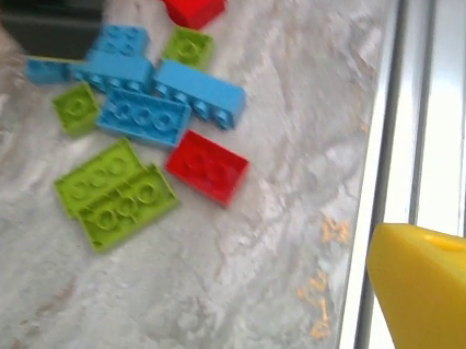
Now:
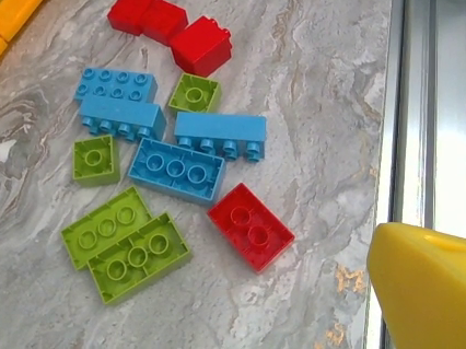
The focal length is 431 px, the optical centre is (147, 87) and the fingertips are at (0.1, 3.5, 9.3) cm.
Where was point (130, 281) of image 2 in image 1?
[119, 230]
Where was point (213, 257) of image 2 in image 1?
[202, 208]
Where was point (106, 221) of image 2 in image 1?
[98, 172]
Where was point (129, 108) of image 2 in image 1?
[119, 63]
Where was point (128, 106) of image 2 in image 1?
[118, 61]
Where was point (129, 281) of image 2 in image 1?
[118, 230]
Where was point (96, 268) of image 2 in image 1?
[86, 218]
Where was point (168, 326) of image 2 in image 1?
[157, 273]
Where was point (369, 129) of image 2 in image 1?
[362, 84]
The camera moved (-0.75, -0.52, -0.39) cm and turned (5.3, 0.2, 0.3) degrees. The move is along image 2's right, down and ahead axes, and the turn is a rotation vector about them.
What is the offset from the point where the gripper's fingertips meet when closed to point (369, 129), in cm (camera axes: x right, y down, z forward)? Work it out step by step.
Match in image 1: (362, 84)
Lens distortion: small
Corrected for the turn = (362, 84) rotated by (-5.3, -0.2, -0.3) degrees = (361, 123)
Shift in x = 361 − 369 = -8 px, too small to triangulate
Estimated depth ≈ 30.9 cm
Right of the camera ≈ 16.1 cm
Down from the camera ≈ 3.1 cm
Offset = (right, down, depth) − fingertips = (16.1, 3.1, 30.9) − (0.1, 3.5, 9.3) = (16.0, -0.4, 21.6) cm
Between the fingers? no
